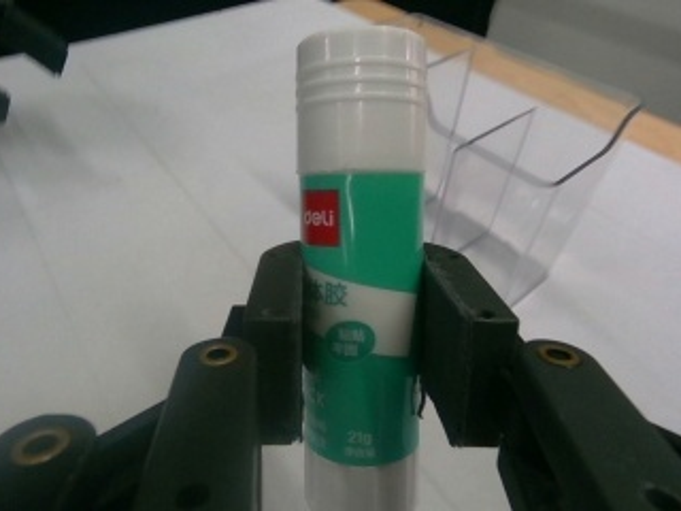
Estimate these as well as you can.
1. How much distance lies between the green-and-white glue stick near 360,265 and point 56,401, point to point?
7 inches.
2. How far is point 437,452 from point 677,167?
11 inches.
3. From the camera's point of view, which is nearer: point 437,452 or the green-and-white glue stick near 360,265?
The green-and-white glue stick near 360,265.
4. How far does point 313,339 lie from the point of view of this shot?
4 inches.
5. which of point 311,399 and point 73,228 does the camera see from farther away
Point 73,228.
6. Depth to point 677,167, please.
13 inches.
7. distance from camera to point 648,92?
61 inches.
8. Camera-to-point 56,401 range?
8 inches.
